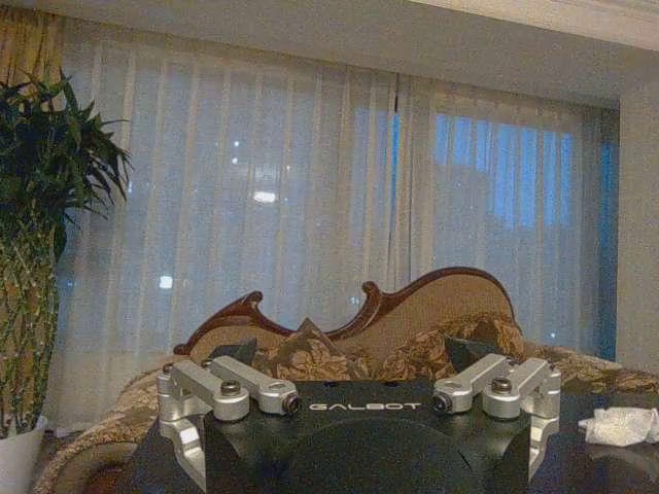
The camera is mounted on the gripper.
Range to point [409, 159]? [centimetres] Point [409, 159] sits about 281.2 cm away.
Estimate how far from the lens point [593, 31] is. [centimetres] It's 200.2 cm away.
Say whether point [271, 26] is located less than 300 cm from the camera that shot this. yes
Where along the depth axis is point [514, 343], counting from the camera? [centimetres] Depth: 185.9 cm.
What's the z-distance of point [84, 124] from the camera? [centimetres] Looks like 164.6 cm.
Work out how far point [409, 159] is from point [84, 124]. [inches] My estimate is 76.5 in.
